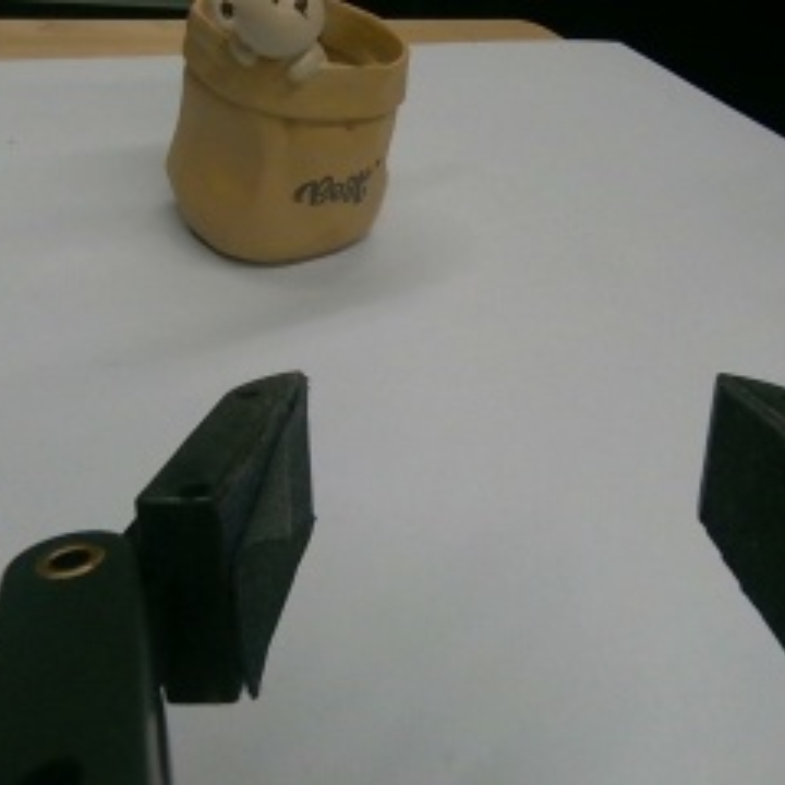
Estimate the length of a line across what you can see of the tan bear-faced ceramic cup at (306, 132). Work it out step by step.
Actual span ≈ 7.5 cm
Endpoints: (180, 114), (388, 145)
Span in the image = √((388 − 180)² + (145 − 114)²) = 210 px
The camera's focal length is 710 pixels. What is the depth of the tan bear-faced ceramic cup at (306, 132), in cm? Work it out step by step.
Depth = focal length × actual span ÷ span in the image = 710 × 7.5 ÷ 210 = 25.4 cm
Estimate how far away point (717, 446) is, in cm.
9.7
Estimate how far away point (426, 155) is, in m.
0.381
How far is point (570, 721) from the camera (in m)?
0.170
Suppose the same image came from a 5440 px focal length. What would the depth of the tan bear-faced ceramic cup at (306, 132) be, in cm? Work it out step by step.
Depth = focal length × actual span ÷ span in the image = 5440 × 7.5 ÷ 210 = 194.3 cm
